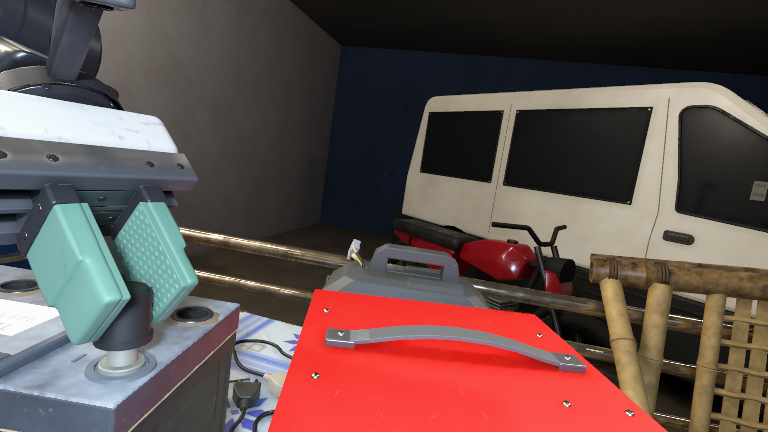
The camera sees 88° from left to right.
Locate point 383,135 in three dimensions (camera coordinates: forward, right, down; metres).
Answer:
(5.698, -0.007, -1.143)

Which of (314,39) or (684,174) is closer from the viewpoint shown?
(684,174)

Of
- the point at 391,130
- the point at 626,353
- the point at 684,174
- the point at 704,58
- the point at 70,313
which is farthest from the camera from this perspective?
the point at 391,130

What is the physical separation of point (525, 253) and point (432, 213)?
5.083 feet

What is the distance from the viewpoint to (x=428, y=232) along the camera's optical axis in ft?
7.808

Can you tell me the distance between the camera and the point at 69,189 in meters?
0.179

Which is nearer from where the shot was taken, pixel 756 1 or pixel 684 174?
pixel 684 174

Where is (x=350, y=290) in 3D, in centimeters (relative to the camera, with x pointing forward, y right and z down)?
(54.8, -4.6, 10.2)

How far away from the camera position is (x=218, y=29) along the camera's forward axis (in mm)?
3345

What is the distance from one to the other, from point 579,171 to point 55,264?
2.652 metres

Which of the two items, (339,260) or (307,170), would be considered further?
(307,170)

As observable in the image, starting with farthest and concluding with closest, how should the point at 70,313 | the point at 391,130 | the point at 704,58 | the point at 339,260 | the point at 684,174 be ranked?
the point at 391,130
the point at 704,58
the point at 684,174
the point at 339,260
the point at 70,313

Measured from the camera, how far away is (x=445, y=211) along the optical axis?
3342 millimetres

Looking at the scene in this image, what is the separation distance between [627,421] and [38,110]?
427 millimetres

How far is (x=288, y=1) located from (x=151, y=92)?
2.113m

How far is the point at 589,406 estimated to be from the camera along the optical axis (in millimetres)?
326

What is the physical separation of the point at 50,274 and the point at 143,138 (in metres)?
0.084

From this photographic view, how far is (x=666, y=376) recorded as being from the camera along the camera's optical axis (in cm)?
245.4

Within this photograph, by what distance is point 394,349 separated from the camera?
37.7 centimetres

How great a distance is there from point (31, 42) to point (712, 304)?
3.498ft

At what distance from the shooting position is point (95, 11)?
17.1 cm

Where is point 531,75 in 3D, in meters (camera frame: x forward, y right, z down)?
(5.124, 1.883, -1.794)

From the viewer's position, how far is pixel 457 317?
48.5 cm
